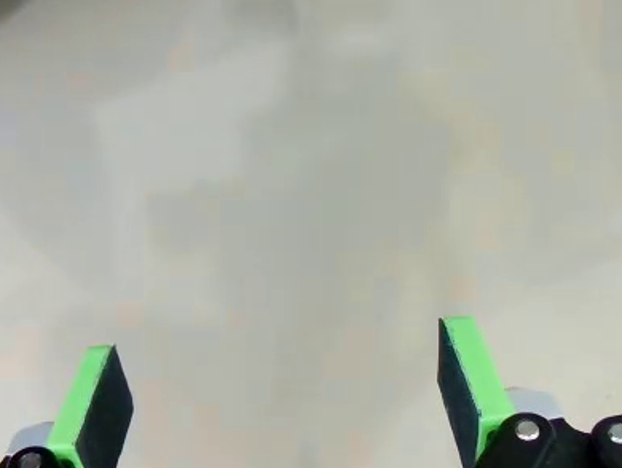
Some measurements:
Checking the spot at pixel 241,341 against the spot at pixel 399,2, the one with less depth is the spot at pixel 399,2.
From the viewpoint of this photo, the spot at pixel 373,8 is 284 millimetres away.
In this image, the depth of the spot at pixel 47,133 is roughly 298 millimetres.
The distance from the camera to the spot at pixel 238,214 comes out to 314 millimetres.
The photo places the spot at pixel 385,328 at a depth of 337 millimetres.
